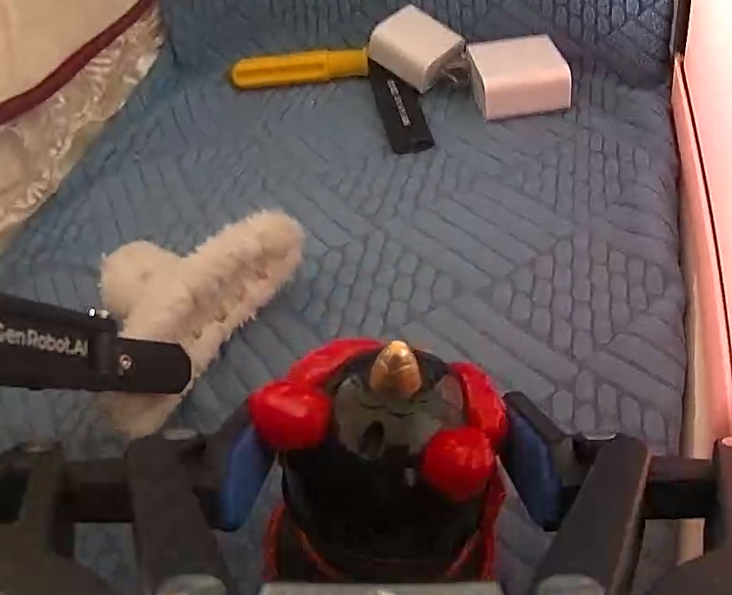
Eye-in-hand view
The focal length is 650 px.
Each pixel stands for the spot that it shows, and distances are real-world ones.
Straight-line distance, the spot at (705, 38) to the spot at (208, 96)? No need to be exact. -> 31 centimeters.
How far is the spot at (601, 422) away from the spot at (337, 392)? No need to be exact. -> 15 centimeters.
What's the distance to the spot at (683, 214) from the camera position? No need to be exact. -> 28 centimeters.
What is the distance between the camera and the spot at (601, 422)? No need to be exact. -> 23 centimeters.
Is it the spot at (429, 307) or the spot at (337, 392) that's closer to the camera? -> The spot at (337, 392).
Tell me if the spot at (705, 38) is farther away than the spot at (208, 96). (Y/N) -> N.
